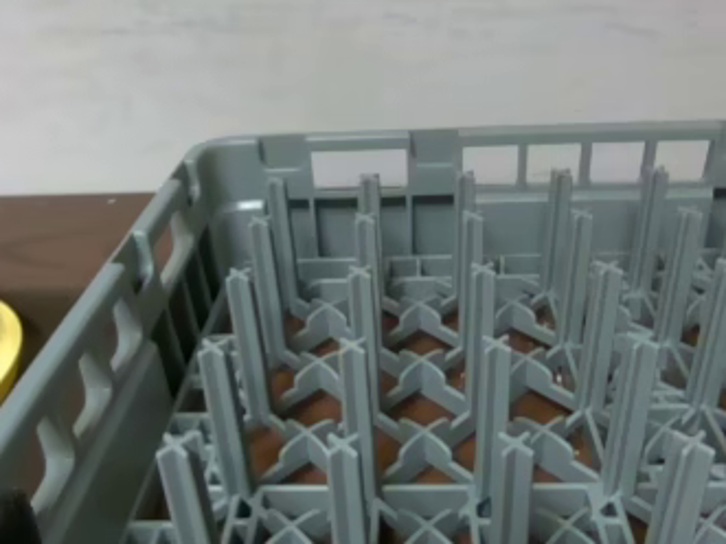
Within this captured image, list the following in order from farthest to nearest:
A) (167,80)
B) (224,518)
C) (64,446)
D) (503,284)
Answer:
(167,80) → (503,284) → (224,518) → (64,446)

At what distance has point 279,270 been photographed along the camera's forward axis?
43.0cm

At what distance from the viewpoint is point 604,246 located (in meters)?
0.440

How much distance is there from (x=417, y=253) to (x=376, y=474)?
0.586 ft

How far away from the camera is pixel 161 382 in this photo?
34.5 cm

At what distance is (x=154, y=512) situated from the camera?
304 millimetres

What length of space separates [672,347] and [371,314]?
164mm

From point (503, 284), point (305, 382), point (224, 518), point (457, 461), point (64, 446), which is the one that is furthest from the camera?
point (503, 284)

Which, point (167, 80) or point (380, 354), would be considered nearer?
point (380, 354)

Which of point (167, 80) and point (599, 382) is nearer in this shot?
point (599, 382)

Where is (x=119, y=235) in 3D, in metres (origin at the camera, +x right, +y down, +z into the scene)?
(-0.187, -0.028, 0.552)

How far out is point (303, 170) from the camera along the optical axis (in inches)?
17.54

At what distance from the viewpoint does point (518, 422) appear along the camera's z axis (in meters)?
0.327

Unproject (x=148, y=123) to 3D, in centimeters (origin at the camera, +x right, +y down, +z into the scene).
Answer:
(-17.6, -12.1, 59.0)

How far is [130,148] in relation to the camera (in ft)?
1.973

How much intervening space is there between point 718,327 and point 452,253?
17.1cm

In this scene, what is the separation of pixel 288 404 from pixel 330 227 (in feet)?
0.466

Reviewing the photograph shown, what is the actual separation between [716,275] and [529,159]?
0.621 feet

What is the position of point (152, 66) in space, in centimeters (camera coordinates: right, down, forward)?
(-16.6, -16.1, 56.6)

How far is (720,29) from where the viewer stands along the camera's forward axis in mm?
519

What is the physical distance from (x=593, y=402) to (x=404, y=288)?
0.143 meters

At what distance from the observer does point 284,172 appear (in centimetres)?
44.5

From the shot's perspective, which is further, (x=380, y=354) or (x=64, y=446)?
(x=380, y=354)
